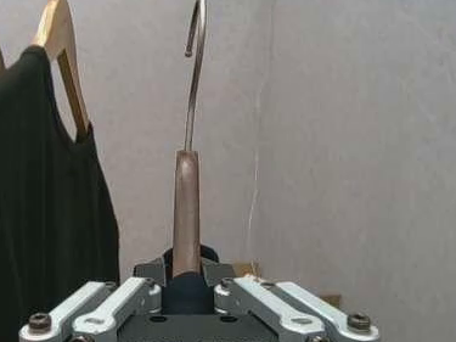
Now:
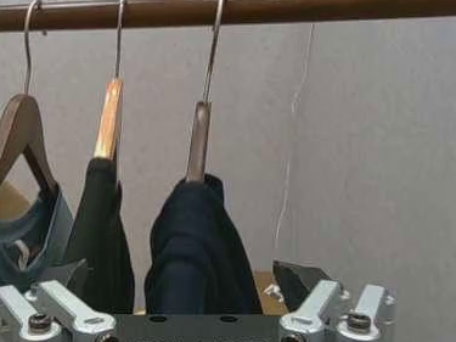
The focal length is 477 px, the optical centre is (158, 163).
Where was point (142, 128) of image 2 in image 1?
[113, 129]
